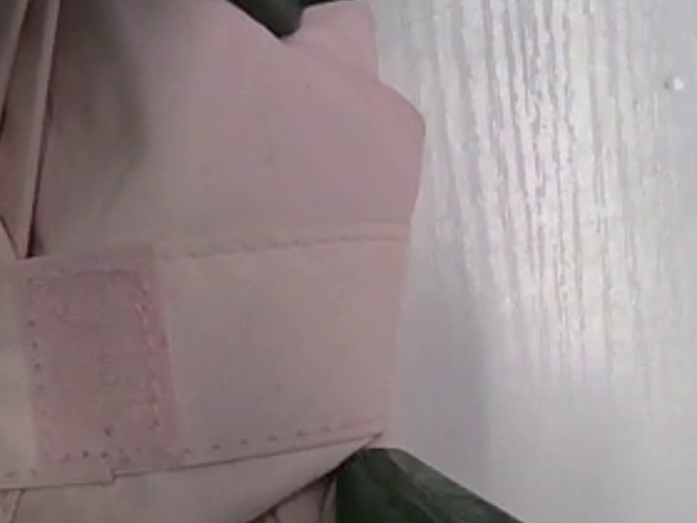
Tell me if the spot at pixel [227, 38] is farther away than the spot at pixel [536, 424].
No.
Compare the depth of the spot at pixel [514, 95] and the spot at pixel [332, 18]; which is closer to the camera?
The spot at pixel [332, 18].
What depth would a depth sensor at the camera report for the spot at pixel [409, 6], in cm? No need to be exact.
21 cm.
